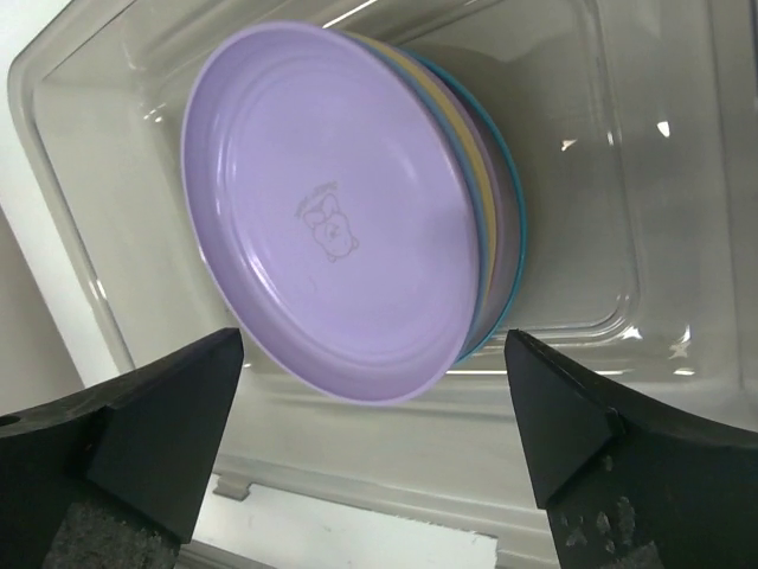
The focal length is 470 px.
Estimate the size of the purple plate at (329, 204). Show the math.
Real span ≈ 18.7 cm
Edge pixels: (241, 32), (421, 391)
Span in pixels = √((421 - 241)² + (391 - 32)²) = 402 px
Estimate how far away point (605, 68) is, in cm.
21.2
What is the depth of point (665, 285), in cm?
23.0
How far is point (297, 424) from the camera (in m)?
0.417
